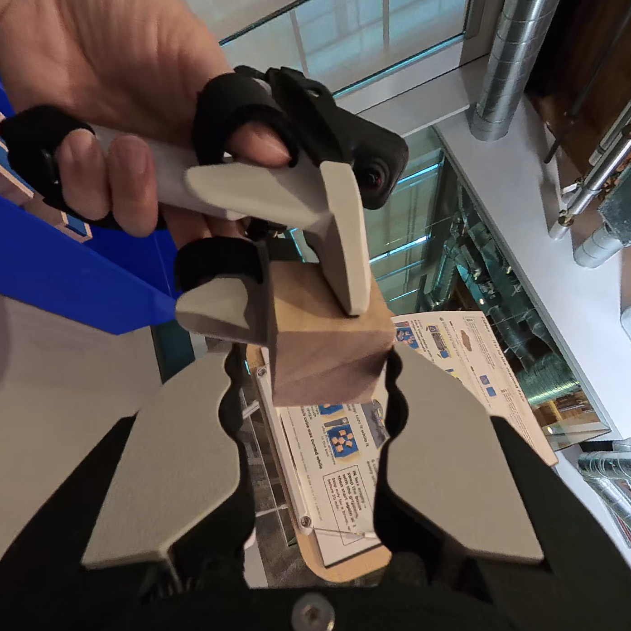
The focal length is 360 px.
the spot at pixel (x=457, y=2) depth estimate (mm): 3082
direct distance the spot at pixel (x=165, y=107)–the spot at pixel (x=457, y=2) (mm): 3836
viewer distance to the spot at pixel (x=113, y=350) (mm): 429
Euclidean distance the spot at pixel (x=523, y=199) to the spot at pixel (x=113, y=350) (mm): 3376
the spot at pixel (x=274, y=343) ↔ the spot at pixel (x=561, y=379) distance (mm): 4341
